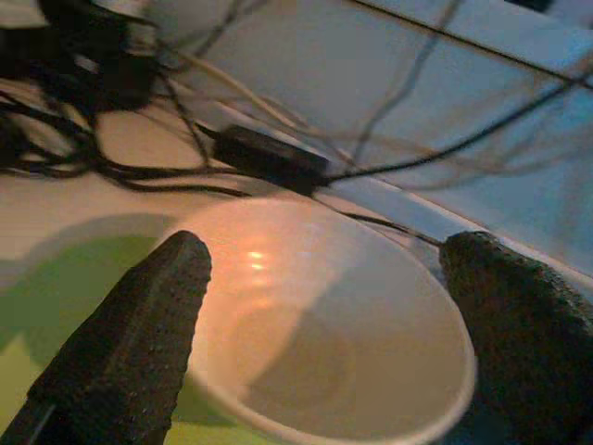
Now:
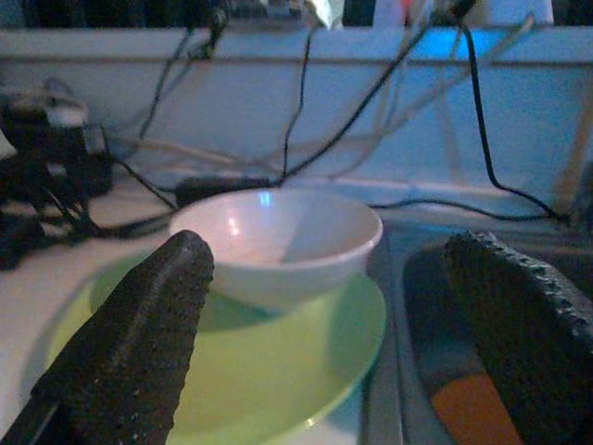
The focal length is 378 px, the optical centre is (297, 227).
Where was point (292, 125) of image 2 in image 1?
[382, 109]
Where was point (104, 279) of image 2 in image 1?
[65, 259]
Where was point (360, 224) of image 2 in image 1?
[431, 331]
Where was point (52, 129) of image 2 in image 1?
[93, 10]
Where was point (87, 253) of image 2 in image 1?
[77, 193]
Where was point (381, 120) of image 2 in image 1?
[501, 147]
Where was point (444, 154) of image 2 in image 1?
[562, 220]
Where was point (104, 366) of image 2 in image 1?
on the gripper
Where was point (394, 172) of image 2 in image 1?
[484, 215]
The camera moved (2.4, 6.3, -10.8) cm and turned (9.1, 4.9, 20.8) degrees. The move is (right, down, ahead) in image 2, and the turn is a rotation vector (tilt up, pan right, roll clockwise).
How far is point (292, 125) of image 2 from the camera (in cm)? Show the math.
Match in image 1: (382, 109)
Lens distortion: small
Corrected for the turn = (382, 109) rotated by (-9.1, -4.9, -20.8) degrees = (312, 157)
Parallax in y = 157 - 125 = 32 px
Pixels from centre = 157 - 227 = -70 px
Depth = (focal length * move down - pixels from centre * move ahead) / parallax = (378 * 6.3 - (-70) * (-10.8)) / 32 = (2381.4 - 756) / 32 = 1625.4 / 32 = 50.8 cm
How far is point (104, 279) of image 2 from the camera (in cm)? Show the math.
Match in image 1: (65, 259)
Lens distortion: small
Corrected for the turn = (65, 259) rotated by (-9.1, -4.9, -20.8) degrees = (48, 420)
Parallax in y = 420 - 279 = 141 px
Pixels from centre = 420 - 227 = 193 px
Depth = (focal length * move down - pixels from centre * move ahead) / parallax = (378 * 6.3 - 193 * (-10.8)) / 141 = (2381.4 - (-2084.4)) / 141 = 4465.8 / 141 = 31.7 cm
